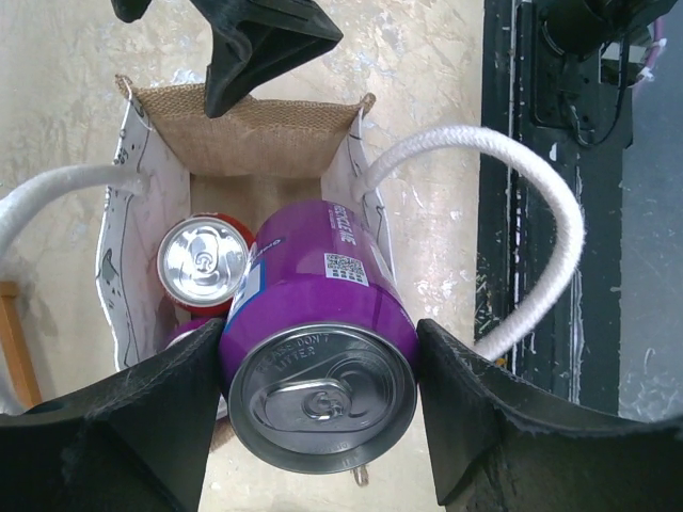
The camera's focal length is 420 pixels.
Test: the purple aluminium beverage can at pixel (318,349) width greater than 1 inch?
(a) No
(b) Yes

b

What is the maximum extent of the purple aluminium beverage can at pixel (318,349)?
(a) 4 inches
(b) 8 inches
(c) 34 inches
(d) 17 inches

a

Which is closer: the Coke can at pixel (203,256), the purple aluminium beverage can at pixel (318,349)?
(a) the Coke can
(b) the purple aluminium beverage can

b

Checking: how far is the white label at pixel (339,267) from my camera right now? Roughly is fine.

5 inches

